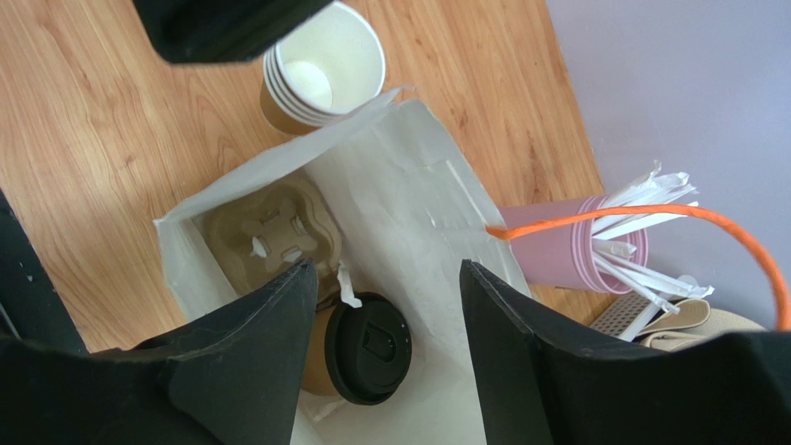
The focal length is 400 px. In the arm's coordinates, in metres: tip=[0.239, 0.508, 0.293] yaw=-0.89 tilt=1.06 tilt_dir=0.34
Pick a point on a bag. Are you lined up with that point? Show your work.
Bag: at (408, 204)
Spot straight below the gripper: (251, 261)
Offset right in the picture ~ 0.057 m
Offset up in the picture ~ 0.036 m
Picture right, in the arm's axes = (cos(yaw), sin(yaw)) = (cos(-0.89), sin(-0.89)) = (0.629, -0.777)
Picture up, in the arm's axes = (-sin(yaw), cos(yaw)) = (0.777, 0.629)
Move = offset right * picture right + offset up * picture up = 0.057 * (0.629, -0.777) + 0.036 * (0.777, 0.629) = (0.064, -0.022) m
Goal = tip + move = (0.239, 0.508) + (0.064, -0.022) = (0.303, 0.486) m
Length of the move = sqrt(0.064**2 + (-0.022)**2) = 0.068 m
Lined up (within 0.02 m)? 0.068 >= 0.02, so no
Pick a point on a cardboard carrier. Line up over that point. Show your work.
Cardboard carrier: at (269, 237)
Spot straight below the gripper: (251, 261)
Offset right in the picture ~ 0.015 m
Offset up in the picture ~ 0.024 m
Picture right, in the arm's axes = (cos(yaw), sin(yaw)) = (cos(-0.89), sin(-0.89)) = (0.629, -0.777)
Picture up, in the arm's axes = (-sin(yaw), cos(yaw)) = (0.777, 0.629)
Move = offset right * picture right + offset up * picture up = 0.015 * (0.629, -0.777) + 0.024 * (0.777, 0.629) = (0.028, 0.003) m
Goal = tip + move = (0.239, 0.508) + (0.028, 0.003) = (0.267, 0.511) m
Length of the move = sqrt(0.028**2 + 0.003**2) = 0.028 m
Already lined up (within 0.02 m)? 0.028 >= 0.02, so no
